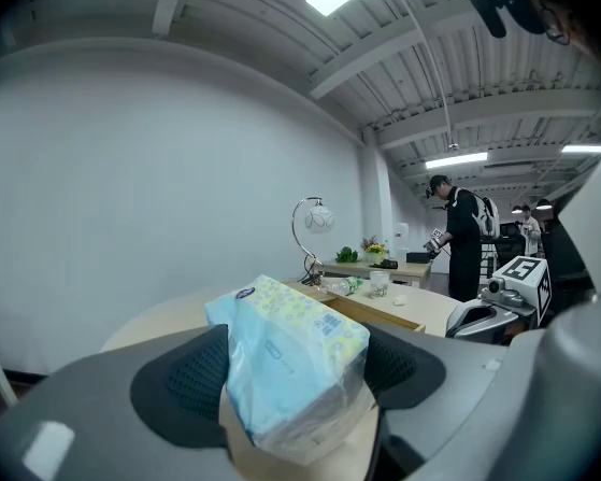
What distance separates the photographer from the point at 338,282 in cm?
57.2

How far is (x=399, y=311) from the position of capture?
0.40 m

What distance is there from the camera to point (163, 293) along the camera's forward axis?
2.737ft

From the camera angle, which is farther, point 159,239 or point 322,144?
point 322,144

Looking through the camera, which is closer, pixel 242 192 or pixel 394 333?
pixel 394 333

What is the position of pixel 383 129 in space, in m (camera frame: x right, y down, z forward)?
(1.508, -2.006, 2.485)

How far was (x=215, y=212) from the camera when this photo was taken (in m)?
1.10

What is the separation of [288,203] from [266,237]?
406 millimetres

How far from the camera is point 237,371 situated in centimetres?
6.5

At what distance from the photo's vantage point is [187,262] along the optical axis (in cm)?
95.6

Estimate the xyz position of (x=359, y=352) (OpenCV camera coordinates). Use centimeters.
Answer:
(2.8, 5.2, 6.4)

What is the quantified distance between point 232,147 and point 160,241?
91.3 centimetres

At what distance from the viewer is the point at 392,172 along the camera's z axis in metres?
3.42

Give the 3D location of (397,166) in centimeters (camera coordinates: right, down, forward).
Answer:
(250.9, -193.1, 372.6)

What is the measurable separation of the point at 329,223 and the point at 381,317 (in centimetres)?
50.0

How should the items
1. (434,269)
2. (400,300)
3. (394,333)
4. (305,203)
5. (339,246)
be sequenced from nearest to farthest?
(394,333), (400,300), (305,203), (339,246), (434,269)

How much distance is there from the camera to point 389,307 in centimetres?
44.0

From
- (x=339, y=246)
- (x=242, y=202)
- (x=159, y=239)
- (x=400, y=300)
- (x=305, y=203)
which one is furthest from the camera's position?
(x=339, y=246)

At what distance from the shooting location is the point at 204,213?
1047 mm

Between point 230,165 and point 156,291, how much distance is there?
1074 millimetres

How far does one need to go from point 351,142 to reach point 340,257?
75.84 inches

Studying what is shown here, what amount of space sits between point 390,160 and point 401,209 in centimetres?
117.8

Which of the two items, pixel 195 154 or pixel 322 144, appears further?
pixel 322 144
